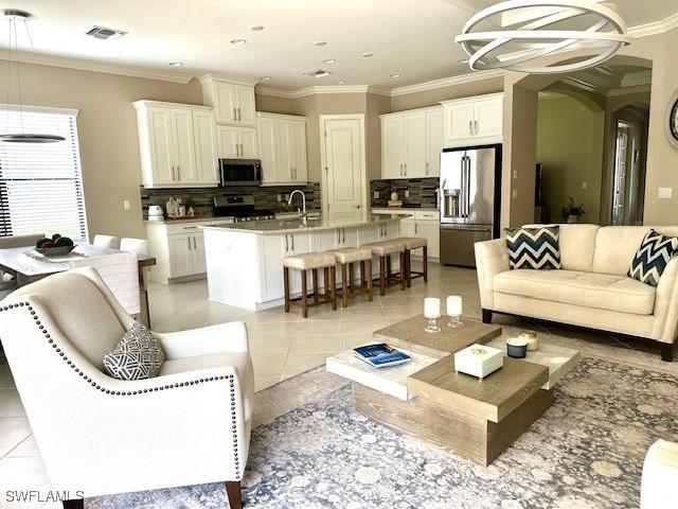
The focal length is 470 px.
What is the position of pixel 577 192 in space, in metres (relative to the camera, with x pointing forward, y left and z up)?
(8.77, -4.49, 1.17)

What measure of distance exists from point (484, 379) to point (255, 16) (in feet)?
12.6

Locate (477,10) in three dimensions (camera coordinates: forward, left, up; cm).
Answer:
(437, -130, 229)

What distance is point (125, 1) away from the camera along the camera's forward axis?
3875mm

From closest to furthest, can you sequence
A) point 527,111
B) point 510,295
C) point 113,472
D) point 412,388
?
point 113,472, point 412,388, point 510,295, point 527,111

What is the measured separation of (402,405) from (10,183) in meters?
5.33

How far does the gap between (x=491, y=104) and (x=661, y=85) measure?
209 cm

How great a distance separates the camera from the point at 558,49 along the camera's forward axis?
7.95ft

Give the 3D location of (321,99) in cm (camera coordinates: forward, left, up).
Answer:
(776, 29, 258)

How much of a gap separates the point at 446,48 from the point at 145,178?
425 cm

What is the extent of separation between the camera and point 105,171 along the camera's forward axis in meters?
6.08

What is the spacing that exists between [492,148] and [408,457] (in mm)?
5106

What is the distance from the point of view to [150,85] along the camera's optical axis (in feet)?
21.1

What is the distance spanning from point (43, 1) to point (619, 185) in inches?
367

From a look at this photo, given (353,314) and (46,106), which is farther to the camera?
(46,106)

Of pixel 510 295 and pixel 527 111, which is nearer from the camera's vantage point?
pixel 510 295

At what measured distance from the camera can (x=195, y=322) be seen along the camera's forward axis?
14.9 ft

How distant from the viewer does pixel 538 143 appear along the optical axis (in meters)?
9.22

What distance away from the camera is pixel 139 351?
1925 millimetres

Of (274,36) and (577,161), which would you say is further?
(577,161)

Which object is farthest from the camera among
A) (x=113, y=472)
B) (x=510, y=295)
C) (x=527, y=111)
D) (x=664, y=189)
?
(x=527, y=111)

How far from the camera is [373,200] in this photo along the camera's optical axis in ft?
26.9

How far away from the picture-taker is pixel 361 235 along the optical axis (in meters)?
5.63
